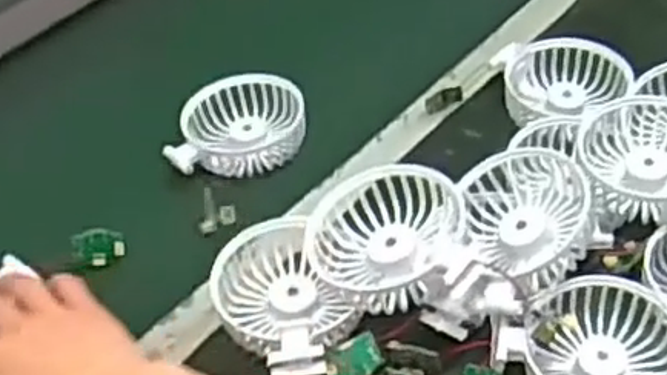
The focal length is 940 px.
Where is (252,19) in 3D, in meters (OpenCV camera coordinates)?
(-0.067, -0.142, 0.814)

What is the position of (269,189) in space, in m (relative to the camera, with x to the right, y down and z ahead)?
(-0.045, 0.002, 0.679)

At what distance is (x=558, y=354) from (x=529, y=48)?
256 millimetres

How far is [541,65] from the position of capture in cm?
68.0

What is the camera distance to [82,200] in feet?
2.24

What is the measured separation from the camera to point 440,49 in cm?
76.2

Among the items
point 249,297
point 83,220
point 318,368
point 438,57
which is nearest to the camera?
point 318,368

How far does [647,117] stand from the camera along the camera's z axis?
1.947 ft

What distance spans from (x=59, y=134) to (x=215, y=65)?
0.427 feet

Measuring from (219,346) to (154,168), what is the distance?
0.19 m

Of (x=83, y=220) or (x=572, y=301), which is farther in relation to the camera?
(x=83, y=220)

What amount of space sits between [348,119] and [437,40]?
0.392 ft

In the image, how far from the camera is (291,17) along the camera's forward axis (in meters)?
0.82

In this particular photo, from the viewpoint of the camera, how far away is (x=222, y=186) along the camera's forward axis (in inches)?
26.78

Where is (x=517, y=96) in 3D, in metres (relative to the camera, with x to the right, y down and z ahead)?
(0.131, -0.066, 0.665)

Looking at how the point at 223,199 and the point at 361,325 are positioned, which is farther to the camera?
the point at 223,199

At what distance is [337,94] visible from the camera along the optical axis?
73.3 centimetres

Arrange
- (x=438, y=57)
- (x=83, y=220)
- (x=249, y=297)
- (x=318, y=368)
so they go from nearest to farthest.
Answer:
(x=318, y=368) < (x=249, y=297) < (x=83, y=220) < (x=438, y=57)

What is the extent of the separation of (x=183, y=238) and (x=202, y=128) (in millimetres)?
99

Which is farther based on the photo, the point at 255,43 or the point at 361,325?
the point at 255,43

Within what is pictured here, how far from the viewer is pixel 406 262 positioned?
51.5 cm

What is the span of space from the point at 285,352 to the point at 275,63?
1.047ft

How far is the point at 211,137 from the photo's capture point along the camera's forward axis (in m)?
0.71
